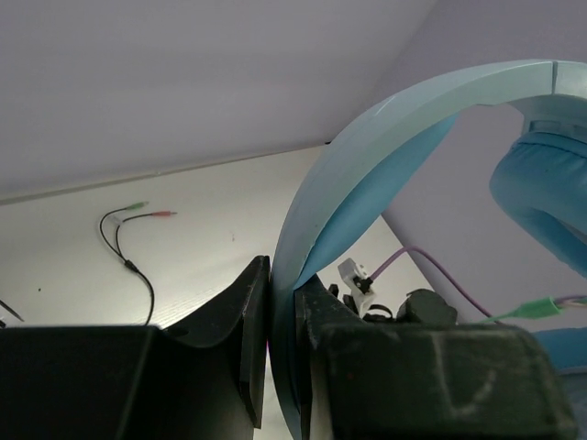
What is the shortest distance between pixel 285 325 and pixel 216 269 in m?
0.62

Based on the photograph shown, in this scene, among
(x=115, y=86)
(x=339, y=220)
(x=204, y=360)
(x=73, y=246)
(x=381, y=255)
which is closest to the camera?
(x=204, y=360)

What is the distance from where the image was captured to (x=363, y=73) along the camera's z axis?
87.1 cm

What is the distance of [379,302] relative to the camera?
0.85m

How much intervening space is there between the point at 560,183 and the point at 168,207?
2.293 feet

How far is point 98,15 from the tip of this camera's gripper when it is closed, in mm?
474

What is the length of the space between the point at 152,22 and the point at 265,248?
46.1 centimetres

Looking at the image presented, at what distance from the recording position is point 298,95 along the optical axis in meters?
0.81

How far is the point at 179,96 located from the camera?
0.63 m

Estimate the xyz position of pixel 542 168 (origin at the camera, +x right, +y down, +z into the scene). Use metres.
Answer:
(0.091, -0.021, 0.131)

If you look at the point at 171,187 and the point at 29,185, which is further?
the point at 171,187

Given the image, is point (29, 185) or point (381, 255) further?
point (381, 255)

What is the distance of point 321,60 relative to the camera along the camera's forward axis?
0.75m

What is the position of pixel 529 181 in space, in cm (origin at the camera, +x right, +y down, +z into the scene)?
(9.0, -1.7, 13.6)

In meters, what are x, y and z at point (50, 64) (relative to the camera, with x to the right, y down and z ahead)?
(-0.321, -0.210, 0.465)

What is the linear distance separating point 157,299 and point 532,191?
0.61 metres

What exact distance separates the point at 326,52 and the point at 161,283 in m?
0.56

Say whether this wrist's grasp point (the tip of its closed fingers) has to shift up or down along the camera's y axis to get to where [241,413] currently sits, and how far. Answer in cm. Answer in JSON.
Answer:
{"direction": "down", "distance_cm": 2.4}

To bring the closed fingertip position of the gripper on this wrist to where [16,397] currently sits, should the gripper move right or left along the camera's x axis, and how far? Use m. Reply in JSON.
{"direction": "left", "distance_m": 0.018}

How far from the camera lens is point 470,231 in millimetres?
855

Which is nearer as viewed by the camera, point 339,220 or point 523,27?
point 339,220

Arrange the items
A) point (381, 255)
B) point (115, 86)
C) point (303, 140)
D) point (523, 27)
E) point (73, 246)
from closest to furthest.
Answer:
1. point (115, 86)
2. point (73, 246)
3. point (523, 27)
4. point (381, 255)
5. point (303, 140)

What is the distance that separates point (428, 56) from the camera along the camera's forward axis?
0.82 metres

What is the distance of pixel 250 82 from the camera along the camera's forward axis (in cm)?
69.1

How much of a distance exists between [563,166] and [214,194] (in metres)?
0.73

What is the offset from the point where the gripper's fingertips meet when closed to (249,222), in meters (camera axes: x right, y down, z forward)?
(-0.097, -0.023, 0.651)

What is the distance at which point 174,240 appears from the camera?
0.70 m
